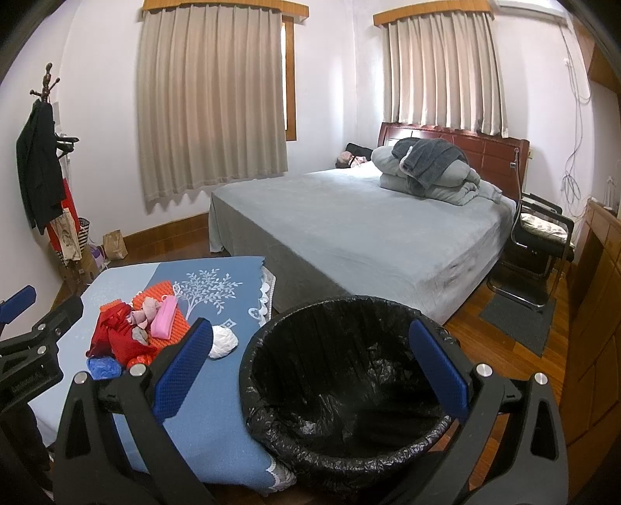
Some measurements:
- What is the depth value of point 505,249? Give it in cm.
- 141.9 centimeters
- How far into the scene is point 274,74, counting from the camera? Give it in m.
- 1.952 meters
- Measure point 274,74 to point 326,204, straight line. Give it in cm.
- 184.0 centimeters
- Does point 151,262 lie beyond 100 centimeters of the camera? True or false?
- true
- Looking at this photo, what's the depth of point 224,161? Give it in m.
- 2.074 meters
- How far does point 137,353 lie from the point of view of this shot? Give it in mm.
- 280 millimeters
